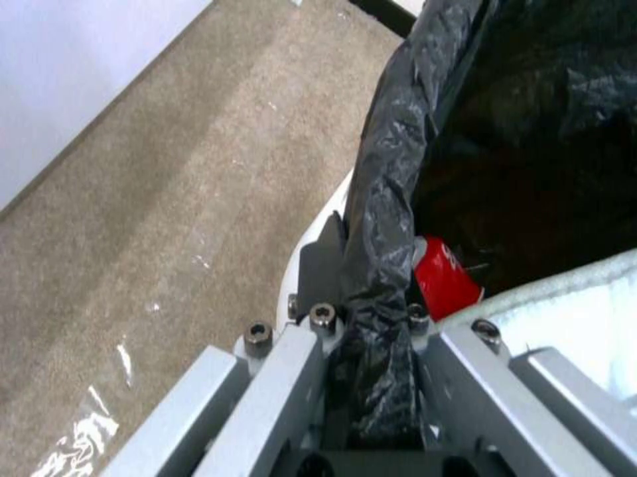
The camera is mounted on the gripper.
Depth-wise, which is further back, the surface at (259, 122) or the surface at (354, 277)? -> The surface at (259, 122)
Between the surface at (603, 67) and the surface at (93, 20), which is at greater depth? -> The surface at (93, 20)
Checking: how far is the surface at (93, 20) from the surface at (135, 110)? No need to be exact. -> About 127 mm
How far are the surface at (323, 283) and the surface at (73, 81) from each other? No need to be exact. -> About 496 mm
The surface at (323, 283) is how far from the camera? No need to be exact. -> About 107 mm
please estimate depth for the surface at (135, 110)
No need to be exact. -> About 542 mm
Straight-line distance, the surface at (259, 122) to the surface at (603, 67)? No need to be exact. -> About 515 mm
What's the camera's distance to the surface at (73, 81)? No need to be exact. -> About 436 mm
